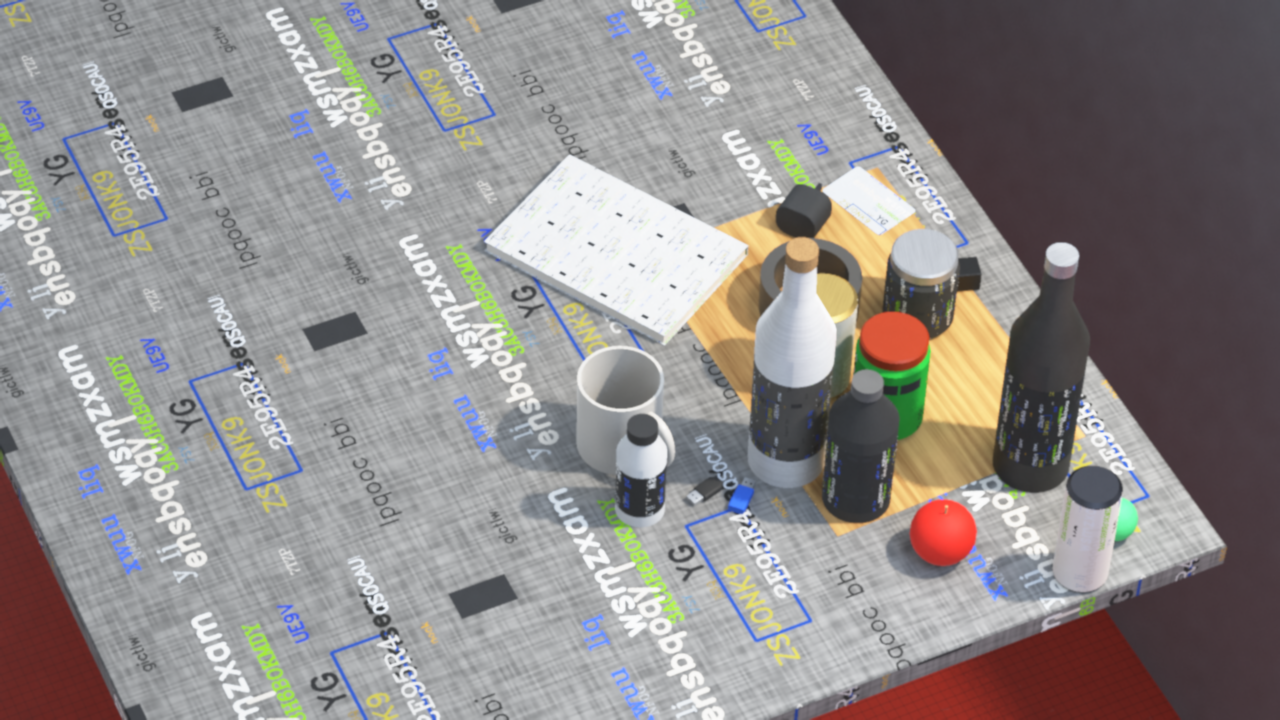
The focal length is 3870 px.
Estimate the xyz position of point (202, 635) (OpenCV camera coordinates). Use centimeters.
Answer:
(-41.1, 25.9, 364.2)

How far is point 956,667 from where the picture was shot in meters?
4.818

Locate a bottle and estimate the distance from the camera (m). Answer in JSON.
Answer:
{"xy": [641, 473], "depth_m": 3.678}

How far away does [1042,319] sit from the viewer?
362.0 cm

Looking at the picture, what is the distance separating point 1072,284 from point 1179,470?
100.1cm

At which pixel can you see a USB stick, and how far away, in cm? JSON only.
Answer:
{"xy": [742, 496], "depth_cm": 375.7}

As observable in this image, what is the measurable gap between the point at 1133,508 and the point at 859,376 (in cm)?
30.6

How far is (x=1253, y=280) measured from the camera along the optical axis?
4216 mm

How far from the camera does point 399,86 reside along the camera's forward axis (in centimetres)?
412.9

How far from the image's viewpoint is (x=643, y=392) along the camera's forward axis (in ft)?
12.468

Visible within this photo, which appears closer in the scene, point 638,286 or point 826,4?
point 638,286

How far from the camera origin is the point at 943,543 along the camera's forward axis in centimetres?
367.5

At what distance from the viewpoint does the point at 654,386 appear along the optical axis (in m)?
3.776

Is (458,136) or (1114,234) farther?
(1114,234)

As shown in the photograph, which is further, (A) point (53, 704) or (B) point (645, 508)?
(A) point (53, 704)

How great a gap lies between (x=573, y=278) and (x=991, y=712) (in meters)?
1.108

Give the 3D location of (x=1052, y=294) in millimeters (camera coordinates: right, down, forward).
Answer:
(383, -61, 3597)

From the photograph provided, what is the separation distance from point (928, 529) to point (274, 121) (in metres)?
0.881

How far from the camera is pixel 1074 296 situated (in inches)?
183.74
